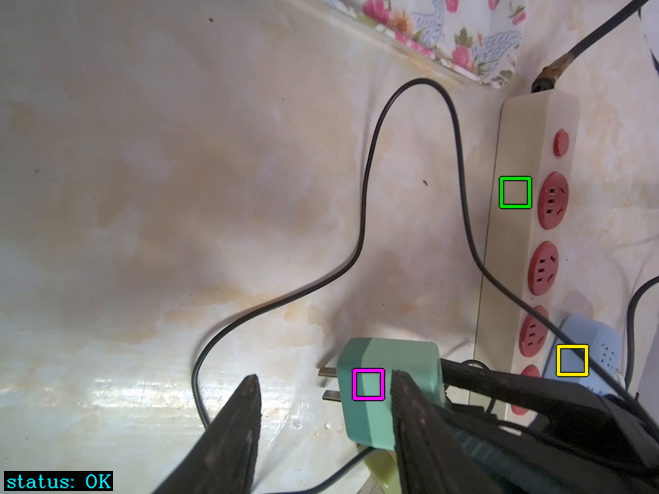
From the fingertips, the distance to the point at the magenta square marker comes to 1.5 inches.
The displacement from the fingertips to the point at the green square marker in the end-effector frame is 5.2 inches to the right, 1.1 inches up and 4.7 inches forward.
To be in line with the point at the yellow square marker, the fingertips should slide 9.9 inches to the right.
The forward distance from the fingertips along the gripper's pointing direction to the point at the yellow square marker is 5.3 inches.
